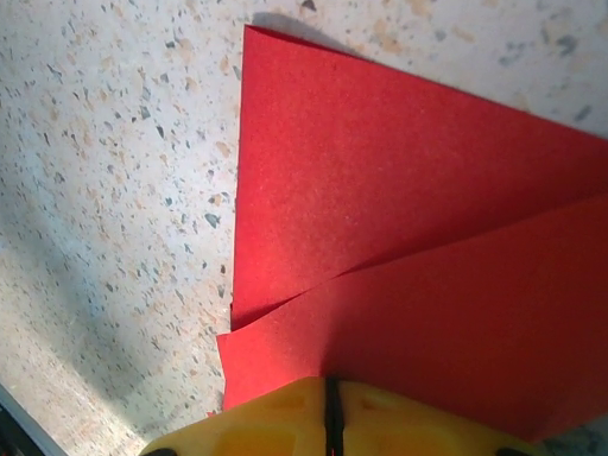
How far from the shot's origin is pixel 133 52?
0.307 feet

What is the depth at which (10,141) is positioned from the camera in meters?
0.157

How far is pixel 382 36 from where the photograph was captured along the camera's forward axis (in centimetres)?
5.8

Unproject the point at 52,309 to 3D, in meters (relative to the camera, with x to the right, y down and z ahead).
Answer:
(-0.107, 0.035, 0.203)

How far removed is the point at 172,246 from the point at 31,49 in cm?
6.4

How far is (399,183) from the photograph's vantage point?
0.209 ft

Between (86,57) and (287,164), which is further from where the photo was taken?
(86,57)

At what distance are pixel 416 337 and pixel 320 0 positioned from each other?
5.1cm

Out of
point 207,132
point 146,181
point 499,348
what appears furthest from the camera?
point 146,181

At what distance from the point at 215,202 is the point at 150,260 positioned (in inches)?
1.55

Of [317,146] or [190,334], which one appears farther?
[190,334]

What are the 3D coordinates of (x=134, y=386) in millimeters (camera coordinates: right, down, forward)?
(-62, 59, 174)

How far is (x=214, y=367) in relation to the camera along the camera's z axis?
12.4cm

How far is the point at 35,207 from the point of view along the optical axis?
16.6cm

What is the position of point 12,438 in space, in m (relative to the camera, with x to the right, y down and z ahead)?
(-0.250, 0.181, 0.408)

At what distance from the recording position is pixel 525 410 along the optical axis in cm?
6.4

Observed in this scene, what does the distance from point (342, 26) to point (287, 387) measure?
0.197 ft

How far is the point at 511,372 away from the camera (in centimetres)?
6.3

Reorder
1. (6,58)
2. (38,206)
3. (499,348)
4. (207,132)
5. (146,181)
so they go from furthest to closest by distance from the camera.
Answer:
(38,206) > (6,58) > (146,181) > (207,132) > (499,348)

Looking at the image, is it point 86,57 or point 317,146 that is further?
point 86,57

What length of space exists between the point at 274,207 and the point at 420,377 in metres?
0.038

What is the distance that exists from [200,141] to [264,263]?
2.6 cm

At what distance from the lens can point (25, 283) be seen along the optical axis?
216mm
